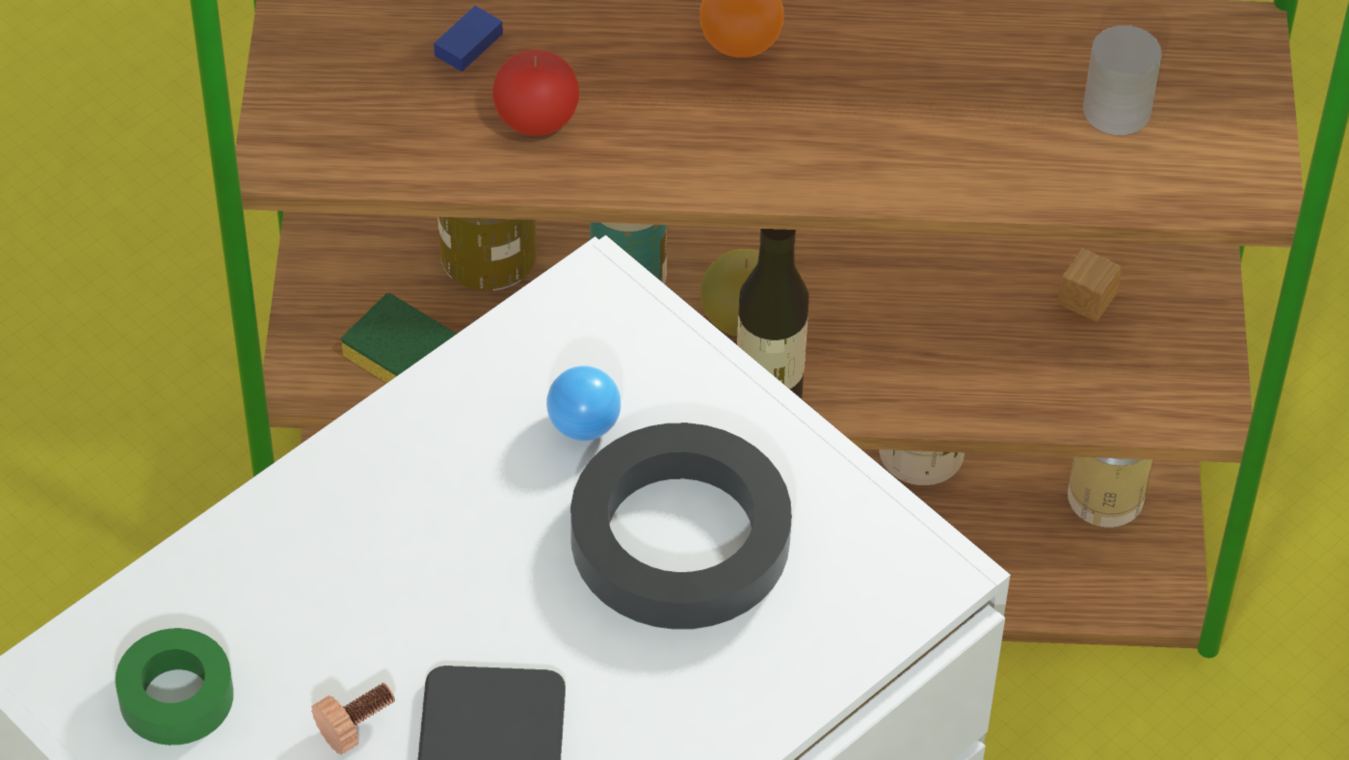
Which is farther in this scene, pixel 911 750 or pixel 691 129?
pixel 691 129

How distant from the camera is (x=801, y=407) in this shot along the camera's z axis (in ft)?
6.373

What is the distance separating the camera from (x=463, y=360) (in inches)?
77.13

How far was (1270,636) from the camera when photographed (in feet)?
11.328

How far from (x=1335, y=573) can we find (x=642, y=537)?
1.740m

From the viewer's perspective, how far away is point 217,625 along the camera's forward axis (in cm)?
185.3

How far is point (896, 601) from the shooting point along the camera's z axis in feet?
6.127

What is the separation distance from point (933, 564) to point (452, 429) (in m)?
0.267

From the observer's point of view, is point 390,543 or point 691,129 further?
point 691,129

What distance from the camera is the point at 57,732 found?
1.812m

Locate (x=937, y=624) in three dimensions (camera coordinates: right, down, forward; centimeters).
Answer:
(13.5, 12.5, 185.9)

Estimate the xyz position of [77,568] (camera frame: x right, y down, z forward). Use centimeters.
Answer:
(-57.4, 18.1, 348.0)

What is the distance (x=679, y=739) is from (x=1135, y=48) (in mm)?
1301

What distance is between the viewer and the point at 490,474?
191.3 centimetres

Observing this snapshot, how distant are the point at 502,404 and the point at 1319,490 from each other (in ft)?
5.823

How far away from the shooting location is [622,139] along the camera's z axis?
300.6 centimetres

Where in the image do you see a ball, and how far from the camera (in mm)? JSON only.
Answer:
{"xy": [583, 403], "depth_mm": 1898}

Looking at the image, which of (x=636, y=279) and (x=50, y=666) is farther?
(x=636, y=279)
